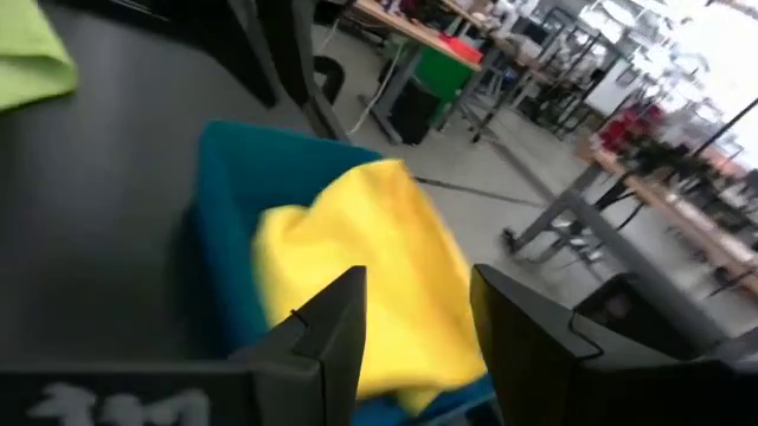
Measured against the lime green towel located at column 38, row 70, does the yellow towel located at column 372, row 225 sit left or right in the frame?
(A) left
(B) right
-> (B)
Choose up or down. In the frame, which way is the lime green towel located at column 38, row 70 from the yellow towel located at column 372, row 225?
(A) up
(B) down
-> (A)
